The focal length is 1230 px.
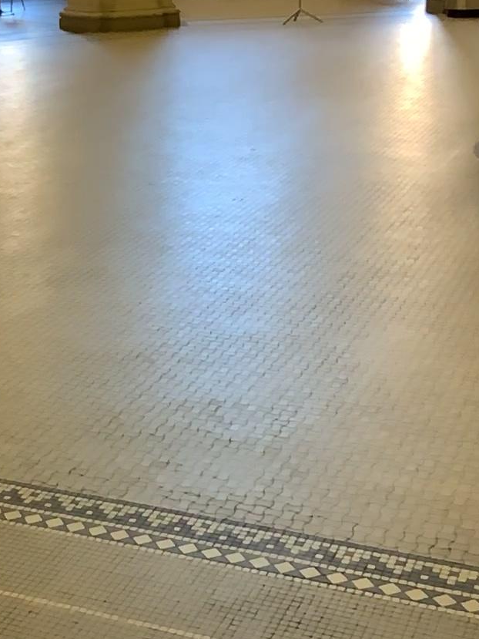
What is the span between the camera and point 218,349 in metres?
4.32

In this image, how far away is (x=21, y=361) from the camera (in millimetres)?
4226

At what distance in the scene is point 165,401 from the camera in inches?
154

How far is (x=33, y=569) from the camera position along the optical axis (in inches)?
117

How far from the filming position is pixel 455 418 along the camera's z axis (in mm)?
3780

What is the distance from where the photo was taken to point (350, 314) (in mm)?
4651

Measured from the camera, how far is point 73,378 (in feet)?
13.4

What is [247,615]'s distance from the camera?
2.78 meters
